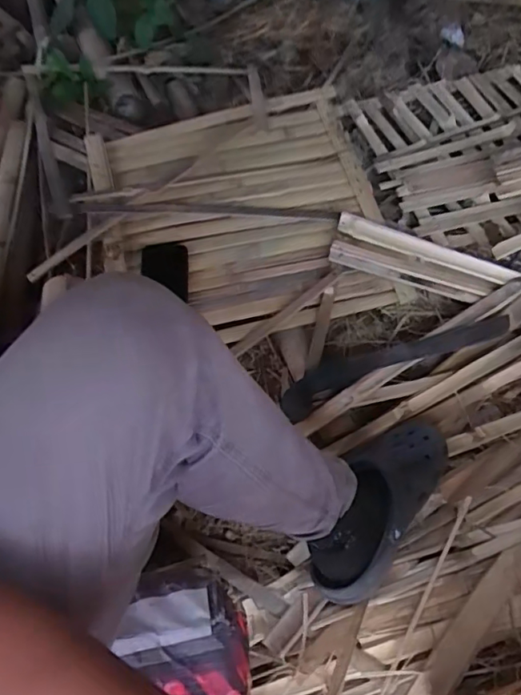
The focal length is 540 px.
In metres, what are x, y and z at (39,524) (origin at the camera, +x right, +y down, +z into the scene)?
(-0.130, 0.105, 0.321)

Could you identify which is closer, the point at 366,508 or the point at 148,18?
the point at 366,508

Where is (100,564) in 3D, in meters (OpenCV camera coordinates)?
(-0.099, 0.134, 0.333)

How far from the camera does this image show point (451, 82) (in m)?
1.326

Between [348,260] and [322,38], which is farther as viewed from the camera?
[322,38]

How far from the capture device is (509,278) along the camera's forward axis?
3.083ft

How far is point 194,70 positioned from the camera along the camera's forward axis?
125.8cm

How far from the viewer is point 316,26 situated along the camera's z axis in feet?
4.891

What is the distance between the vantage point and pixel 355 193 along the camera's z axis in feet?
3.313

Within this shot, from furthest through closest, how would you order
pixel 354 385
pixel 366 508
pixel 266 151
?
pixel 266 151, pixel 354 385, pixel 366 508

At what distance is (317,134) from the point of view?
3.555 feet

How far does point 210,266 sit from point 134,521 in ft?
2.174

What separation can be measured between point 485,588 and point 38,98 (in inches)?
44.51

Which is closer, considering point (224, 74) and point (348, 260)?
point (348, 260)

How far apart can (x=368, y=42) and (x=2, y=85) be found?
908 millimetres

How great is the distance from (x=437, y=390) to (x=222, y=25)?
4.025 feet

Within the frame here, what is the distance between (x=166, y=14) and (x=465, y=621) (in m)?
1.314

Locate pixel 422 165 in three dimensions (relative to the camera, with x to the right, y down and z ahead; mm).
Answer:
(344, -383, 1141)

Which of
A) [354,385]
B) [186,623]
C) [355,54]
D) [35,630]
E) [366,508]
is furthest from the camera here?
[355,54]

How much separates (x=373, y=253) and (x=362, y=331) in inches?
5.36

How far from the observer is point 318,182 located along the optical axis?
40.88 inches

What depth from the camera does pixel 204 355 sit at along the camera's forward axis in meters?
0.374

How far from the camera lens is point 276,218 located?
997 mm
